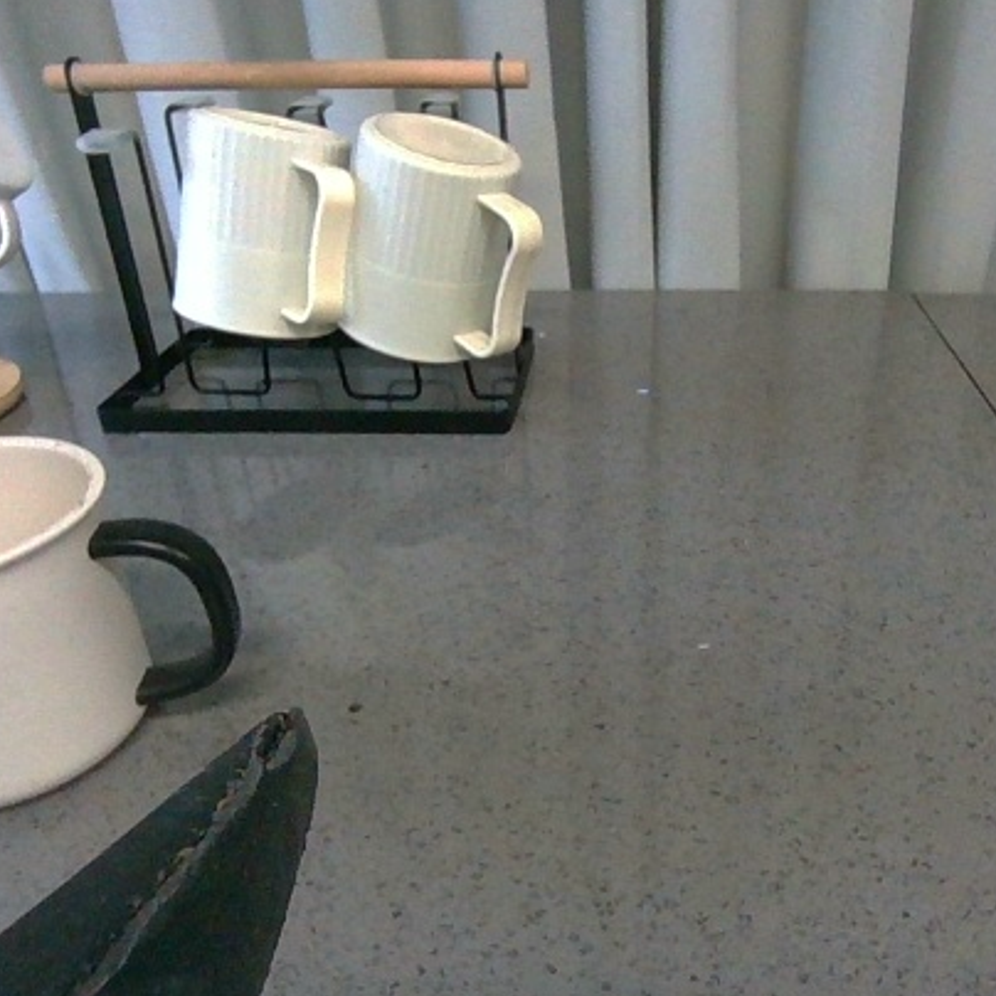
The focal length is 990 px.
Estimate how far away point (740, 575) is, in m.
0.396
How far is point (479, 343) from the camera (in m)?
0.462
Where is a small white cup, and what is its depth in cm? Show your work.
Position in the image: (265, 200)
Endpoints: (252, 336), (274, 116)
Size in pixels = √((274 − 252)² + (336 − 116)²) = 221 px
Actual size ≈ 10.0 cm
Depth = focal length × actual size / size in pixels = 990 × 10.0 / 221 = 44.8 cm
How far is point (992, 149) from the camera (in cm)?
67.3
